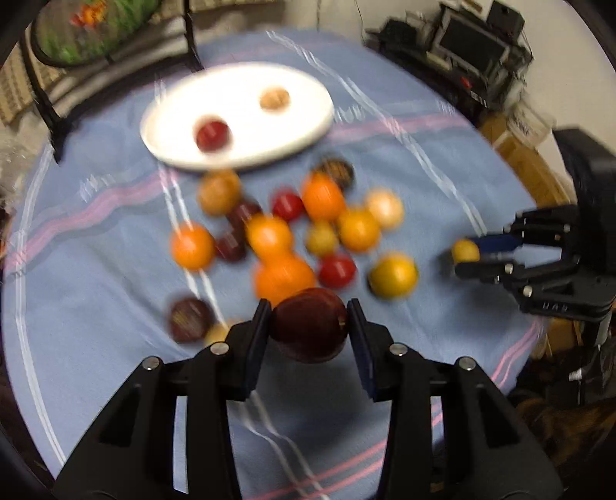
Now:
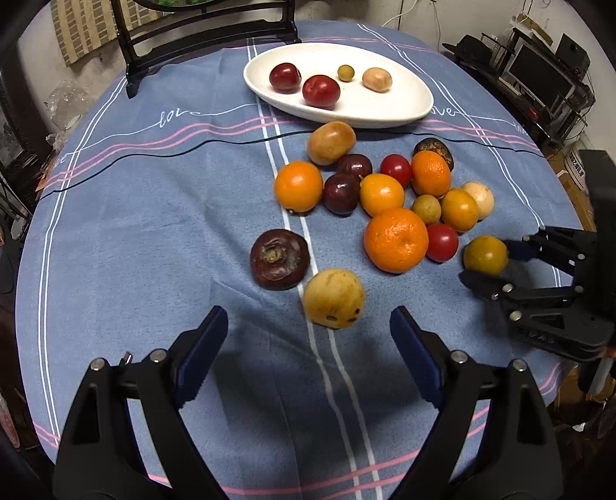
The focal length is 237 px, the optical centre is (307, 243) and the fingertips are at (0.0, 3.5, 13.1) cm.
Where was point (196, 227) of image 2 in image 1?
[122, 300]
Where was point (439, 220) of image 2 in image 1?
[338, 244]
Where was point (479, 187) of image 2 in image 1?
[384, 196]
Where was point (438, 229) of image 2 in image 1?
[331, 258]
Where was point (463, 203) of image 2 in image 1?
[358, 223]
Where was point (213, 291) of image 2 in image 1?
[147, 352]
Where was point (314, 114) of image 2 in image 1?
[205, 165]
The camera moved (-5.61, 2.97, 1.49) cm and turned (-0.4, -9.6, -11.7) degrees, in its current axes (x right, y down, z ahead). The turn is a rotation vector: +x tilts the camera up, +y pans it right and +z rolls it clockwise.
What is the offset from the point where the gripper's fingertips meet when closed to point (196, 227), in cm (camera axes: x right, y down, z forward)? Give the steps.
Same point in image 1: (122, 300)
Lens distortion: too large to triangulate
Estimated depth ≈ 17.4 cm
Right of the camera ≈ -8.9 cm
Down from the camera ≈ -1.3 cm
Offset = (right, down, depth) − fingertips = (-8.9, -1.3, 17.4) − (0.0, 3.5, 13.1) = (-8.9, -4.8, 4.3) cm
Would the fingertips close on that exact spot? no
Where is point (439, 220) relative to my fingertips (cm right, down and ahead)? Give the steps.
Same point in image 1: (338, 244)
Lens distortion: too large to triangulate
Estimated depth ≈ 18.7 cm
Right of the camera ≈ 11.7 cm
Down from the camera ≈ -2.1 cm
Offset = (right, down, depth) − fingertips = (11.7, -2.1, 18.7) − (0.0, 3.5, 13.1) = (11.7, -5.6, 5.6) cm
Would the fingertips close on that exact spot? no
